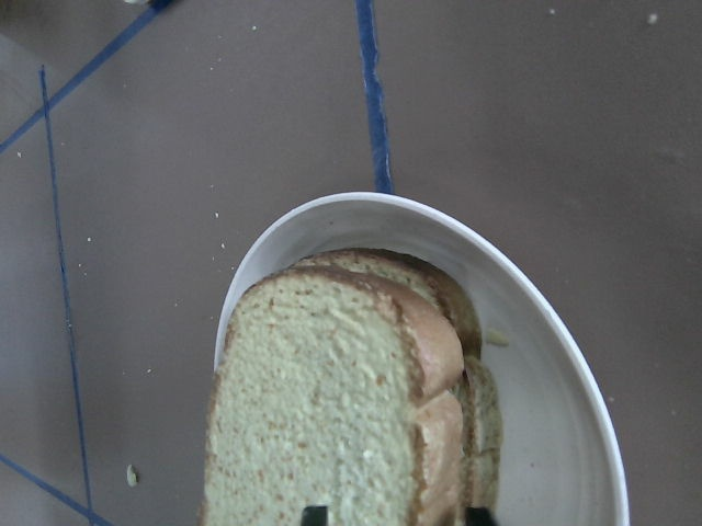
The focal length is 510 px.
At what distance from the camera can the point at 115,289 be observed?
419 mm

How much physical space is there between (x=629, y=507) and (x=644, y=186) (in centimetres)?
10.5

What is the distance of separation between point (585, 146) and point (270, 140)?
0.16 meters

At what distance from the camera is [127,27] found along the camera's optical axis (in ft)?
1.22

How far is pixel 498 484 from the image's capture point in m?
0.19

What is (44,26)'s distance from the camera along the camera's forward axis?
1.585ft

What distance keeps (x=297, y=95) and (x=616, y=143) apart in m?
0.15

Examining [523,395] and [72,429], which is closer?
[523,395]

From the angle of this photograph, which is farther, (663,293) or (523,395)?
(523,395)

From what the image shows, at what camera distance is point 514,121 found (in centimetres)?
18.2

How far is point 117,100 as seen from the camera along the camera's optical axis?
15.37 inches

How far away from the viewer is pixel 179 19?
32.4cm

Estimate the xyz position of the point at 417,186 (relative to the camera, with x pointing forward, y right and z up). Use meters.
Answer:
(0.212, 0.027, 0.031)

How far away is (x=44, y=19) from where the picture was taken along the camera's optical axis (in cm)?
48.2

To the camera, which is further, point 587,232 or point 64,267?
point 64,267

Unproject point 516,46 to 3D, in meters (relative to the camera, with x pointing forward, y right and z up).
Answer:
(0.180, 0.058, 0.076)

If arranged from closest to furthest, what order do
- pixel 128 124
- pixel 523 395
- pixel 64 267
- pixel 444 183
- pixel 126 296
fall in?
pixel 523 395 < pixel 444 183 < pixel 128 124 < pixel 126 296 < pixel 64 267

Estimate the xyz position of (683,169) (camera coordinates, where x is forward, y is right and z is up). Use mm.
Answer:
(149, 98, 27)

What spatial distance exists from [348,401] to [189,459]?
0.24m

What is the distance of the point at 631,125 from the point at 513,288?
0.214ft

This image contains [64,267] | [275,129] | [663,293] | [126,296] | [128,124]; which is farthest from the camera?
[64,267]

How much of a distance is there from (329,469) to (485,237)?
0.10 m

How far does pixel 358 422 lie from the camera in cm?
16.5
